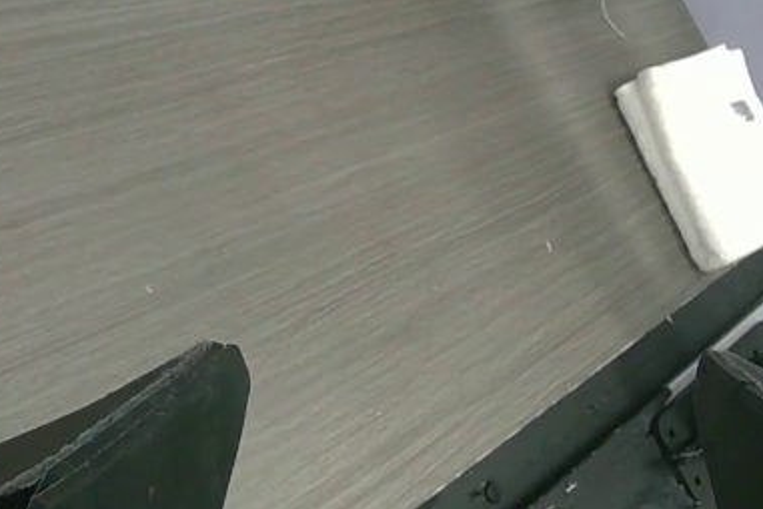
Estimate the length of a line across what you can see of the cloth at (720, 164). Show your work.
Actual size ≈ 18.0 cm
Endpoints: (673, 64), (759, 247)
Apparent size = √((759 − 673)² + (247 − 64)²) = 202 px
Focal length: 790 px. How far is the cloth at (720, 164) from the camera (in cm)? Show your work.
Distance = focal length × actual size ÷ apparent size = 790 × 18.0 ÷ 202 = 70.4 cm
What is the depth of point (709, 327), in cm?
68.1
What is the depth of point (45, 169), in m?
0.392
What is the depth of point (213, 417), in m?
0.129
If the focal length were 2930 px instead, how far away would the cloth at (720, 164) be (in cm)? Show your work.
Distance = focal length × actual size ÷ apparent size = 2930 × 18.0 ÷ 202 = 261.1 cm
